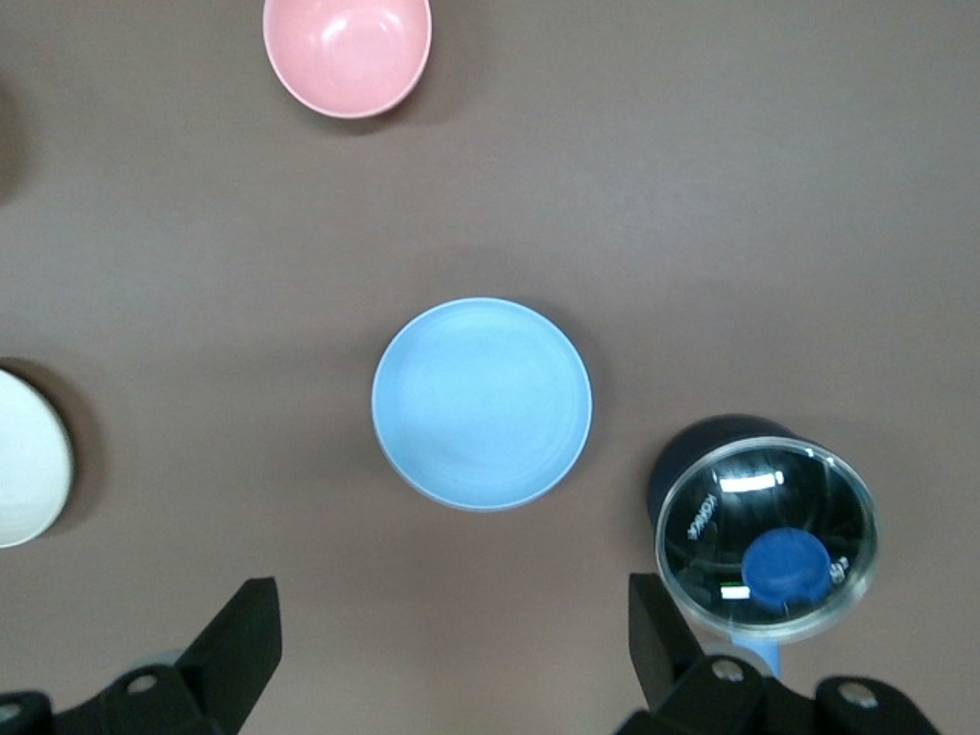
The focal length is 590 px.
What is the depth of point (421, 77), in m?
0.51
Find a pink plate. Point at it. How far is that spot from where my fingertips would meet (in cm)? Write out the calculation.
Where the fingertips would meet: pixel (454, 585), depth ≈ 16.4 cm
Pink plate: pixel (348, 57), depth ≈ 49.2 cm
Forward = object depth - fingertip depth = 49.2 - 16.4 = 32.8 cm
Right of the fingertips ≈ -11.1 cm
Down from the fingertips ≈ -32.1 cm
Straight-line distance = √(forward² + right² + down²) = √(32.8² + (-11.1)² + (-32.1)²) = 47.2 cm
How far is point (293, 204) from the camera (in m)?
0.54
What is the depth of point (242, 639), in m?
0.13
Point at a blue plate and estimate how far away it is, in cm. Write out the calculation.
Location: (481, 397)
Edges: (372, 404), (591, 404)
Size in pixels = 591 - 372 = 219 px
Actual size ≈ 20.0 cm
Distance = focal length × actual size / size in pixels = 590 × 20.0 / 219 = 53.9 cm
